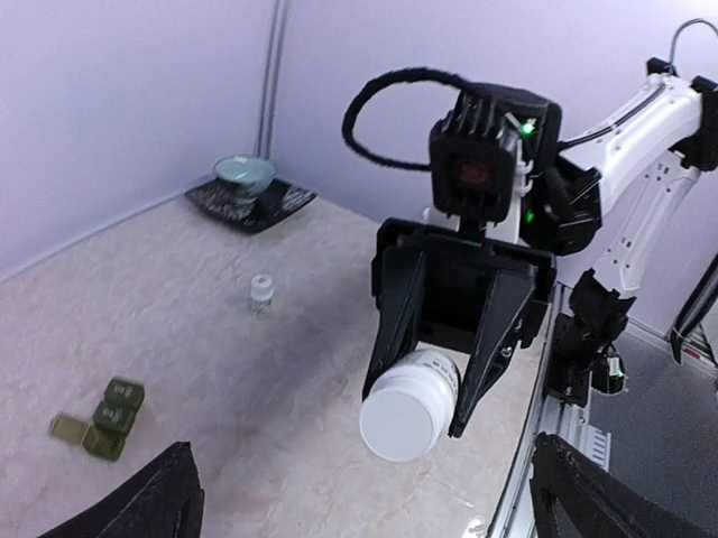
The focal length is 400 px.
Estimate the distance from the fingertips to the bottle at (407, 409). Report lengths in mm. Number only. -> 32
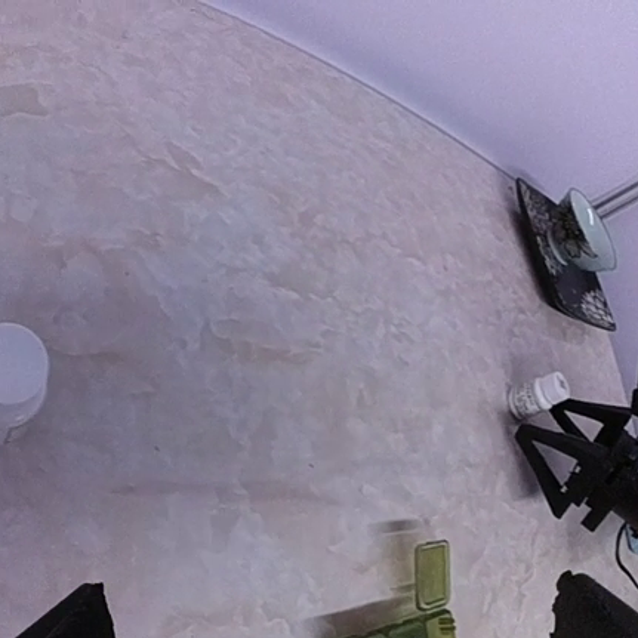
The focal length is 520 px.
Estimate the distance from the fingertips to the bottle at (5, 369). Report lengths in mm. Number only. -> 127
